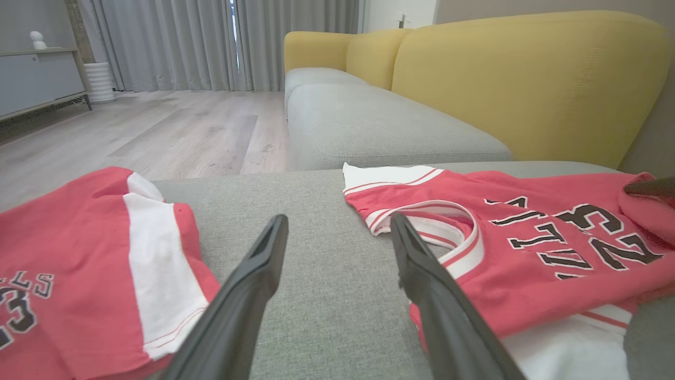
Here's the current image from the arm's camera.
Q1. Looking at this photo, what's the depth of the cushion @ 316,254? I need it in metres.
A1. 0.227 m

Q2. What's the distance from my viewpoint to the yellow backrest @ 527,79? I need it in metres.
A2. 0.677 m

Q3. How far apart are the wooden floor @ 158,137 and the cushion @ 316,254 in real space, point to point? I need it in metres.
A3. 1.824 m

Q4. Give the range difference of the wooden floor @ 158,137 relative to the surface at 246,295. I need it in metres.
A4. 1.529 m

